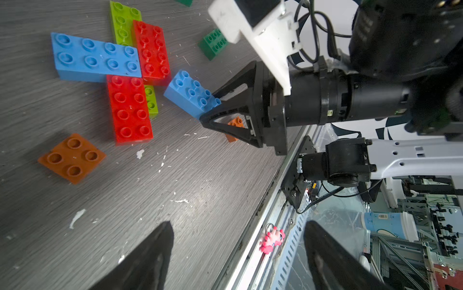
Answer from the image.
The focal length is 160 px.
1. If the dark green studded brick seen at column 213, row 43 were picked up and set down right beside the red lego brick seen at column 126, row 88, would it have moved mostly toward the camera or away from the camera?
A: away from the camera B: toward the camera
B: toward the camera
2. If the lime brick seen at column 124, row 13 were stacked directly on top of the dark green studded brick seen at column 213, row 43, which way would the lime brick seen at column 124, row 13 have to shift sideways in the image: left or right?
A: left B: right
B: right
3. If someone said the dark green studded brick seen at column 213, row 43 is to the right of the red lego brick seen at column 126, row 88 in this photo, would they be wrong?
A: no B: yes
A: no
